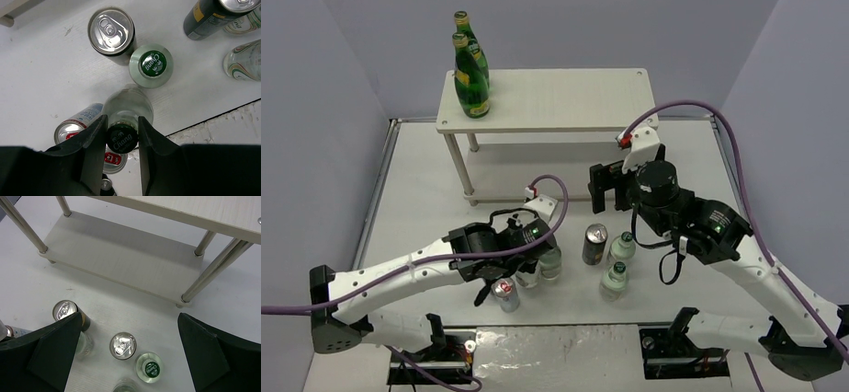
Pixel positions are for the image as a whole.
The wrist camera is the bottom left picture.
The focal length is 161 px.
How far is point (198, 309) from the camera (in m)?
0.503
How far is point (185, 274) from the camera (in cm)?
47.4
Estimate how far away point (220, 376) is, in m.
0.078
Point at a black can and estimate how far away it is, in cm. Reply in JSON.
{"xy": [122, 346], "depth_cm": 32.9}
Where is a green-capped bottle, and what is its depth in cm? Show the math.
Location: (148, 368)
Opposite edges: (148, 352), (148, 382)
Size in the image = 382 − 352 = 30 px
Physical size ≈ 6.0 cm
Distance from the camera = focal length × physical size / size in the image = 161 × 6.0 / 30 = 32.2 cm
